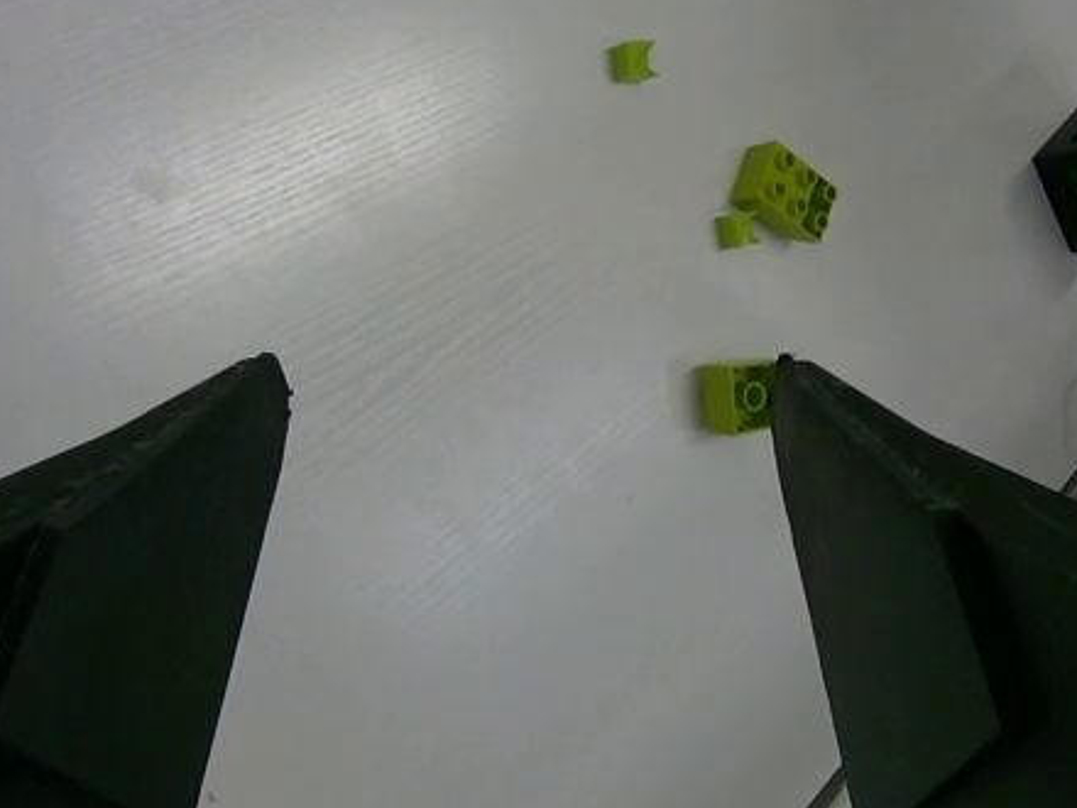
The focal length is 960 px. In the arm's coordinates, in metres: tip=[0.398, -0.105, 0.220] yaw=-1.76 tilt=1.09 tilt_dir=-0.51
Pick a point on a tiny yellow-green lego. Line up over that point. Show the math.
Tiny yellow-green lego: at (779, 187)
Going straight down, the gripper lands at: (224, 388)
Error right in the picture ≈ 0.249 m
Error up in the picture ≈ 0.094 m
Picture right, in the arm's axes = (cos(yaw), sin(yaw)) = (cos(-1.76), sin(-1.76)) = (-0.188, -0.982)
Picture up, in the arm's axes = (-sin(yaw), cos(yaw)) = (0.982, -0.188)
Move = error right · picture right + error up · picture up = 0.249 · (-0.188, -0.982) + 0.094 · (0.982, -0.188) = (0.045, -0.262) m
Target = tip + move = (0.398, -0.105) + (0.045, -0.262) = (0.443, -0.367) m
Distance to move = √(0.045² + (-0.262)²) = 0.266 m
Lined up before the move (within 0.02 m)? 0.266 ≥ 0.02, so no
